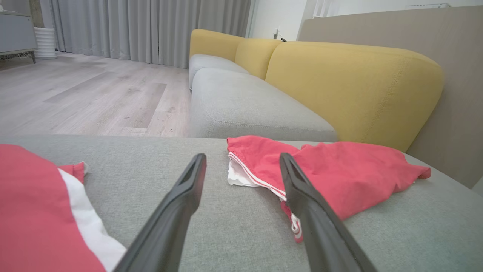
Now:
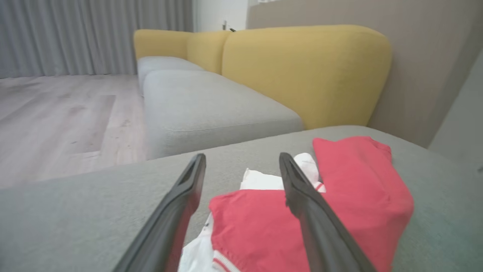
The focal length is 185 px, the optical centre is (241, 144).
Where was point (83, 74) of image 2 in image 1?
[141, 61]
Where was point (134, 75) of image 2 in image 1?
[185, 69]
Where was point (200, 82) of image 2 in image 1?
[245, 83]
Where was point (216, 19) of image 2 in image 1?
[269, 27]
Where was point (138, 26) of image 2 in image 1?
[196, 26]
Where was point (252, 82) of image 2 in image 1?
[293, 91]
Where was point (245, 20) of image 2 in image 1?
[297, 32]
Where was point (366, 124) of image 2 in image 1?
[405, 151]
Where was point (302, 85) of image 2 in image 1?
[343, 100]
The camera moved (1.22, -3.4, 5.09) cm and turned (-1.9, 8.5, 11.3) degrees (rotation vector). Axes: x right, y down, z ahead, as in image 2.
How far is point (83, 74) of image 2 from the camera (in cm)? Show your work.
In image 1: (141, 61)
Lens distortion: too large to triangulate
Estimated depth ≈ 261.9 cm
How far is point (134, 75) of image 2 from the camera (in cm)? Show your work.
In image 1: (185, 69)
Lens distortion: small
With the camera's turn undone = (185, 69) rotated by (1.9, -8.5, -11.3) degrees = (137, 73)
Shift in x = 137 - 134 = 3 px, too small to triangulate
Estimated depth ≈ 278.5 cm
